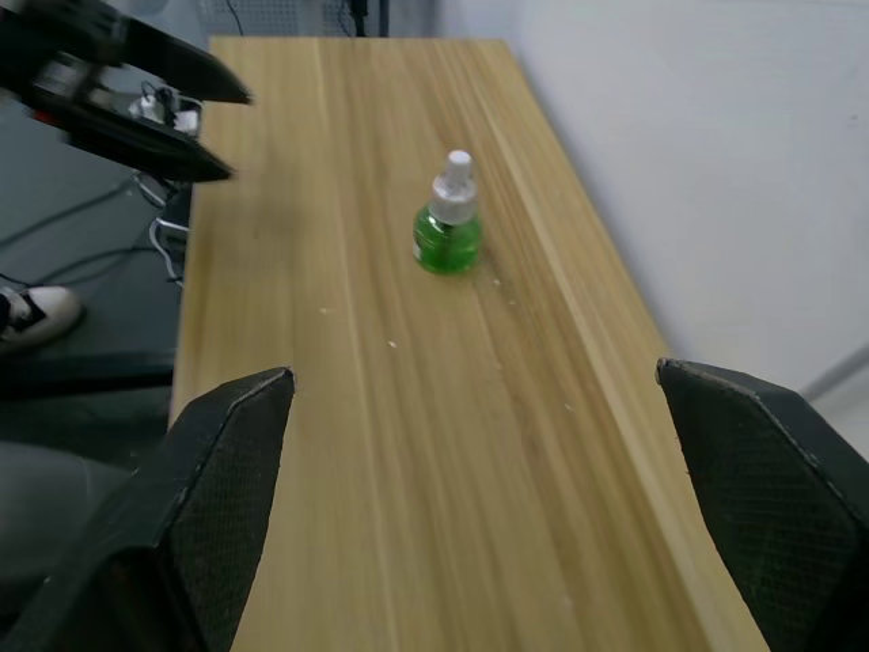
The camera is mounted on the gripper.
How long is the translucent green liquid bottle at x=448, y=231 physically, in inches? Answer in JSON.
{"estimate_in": 2.8}
